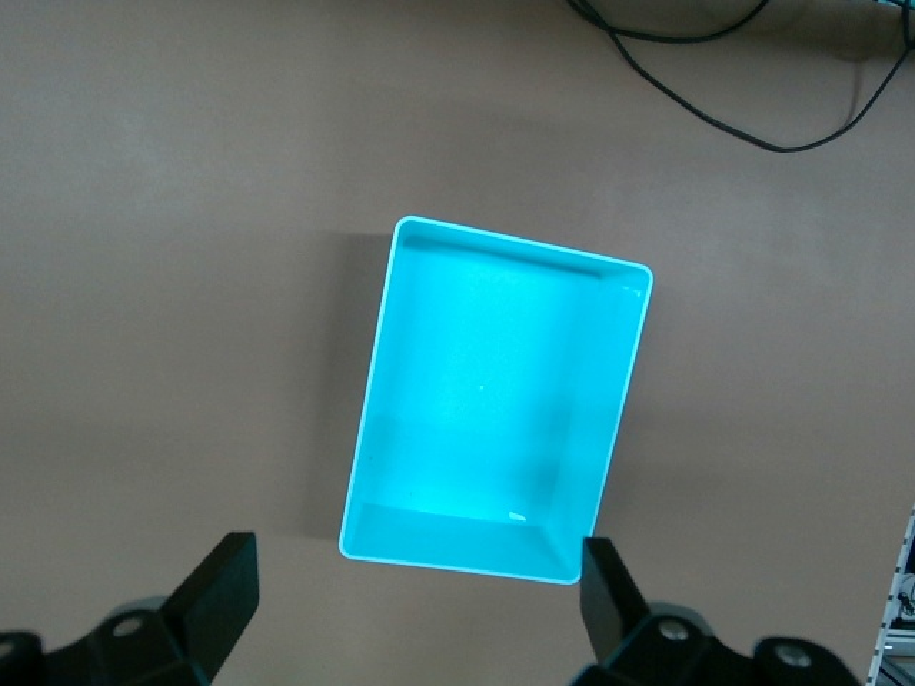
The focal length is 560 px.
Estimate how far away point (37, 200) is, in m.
0.53
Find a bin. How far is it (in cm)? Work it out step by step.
Pixel: (501, 399)
Edges: (367, 384), (617, 434)
Apparent size = √((617 − 367)² + (434 − 384)²) = 255 px
Real size ≈ 26.2 cm
Distance from the camera = focal length × real size ÷ apparent size = 560 × 26.2 ÷ 255 = 57.5 cm
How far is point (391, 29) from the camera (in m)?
0.55
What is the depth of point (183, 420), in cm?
57.8
